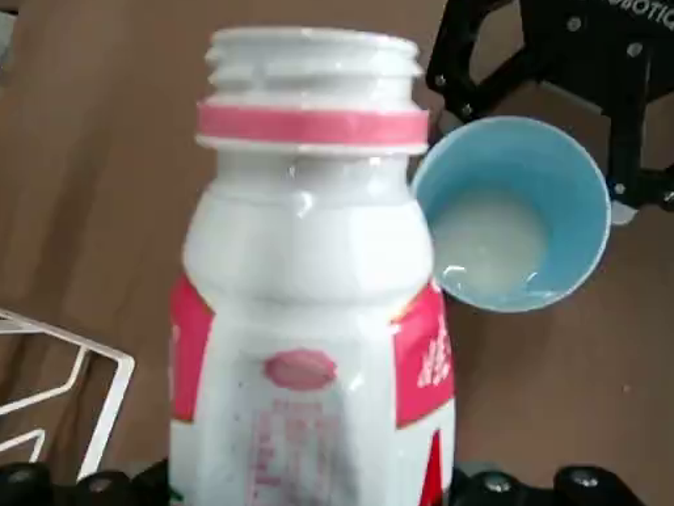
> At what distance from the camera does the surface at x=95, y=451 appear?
28.0 centimetres
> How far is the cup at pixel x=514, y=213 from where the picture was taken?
26.0 centimetres
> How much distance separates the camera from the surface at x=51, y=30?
33.5 centimetres
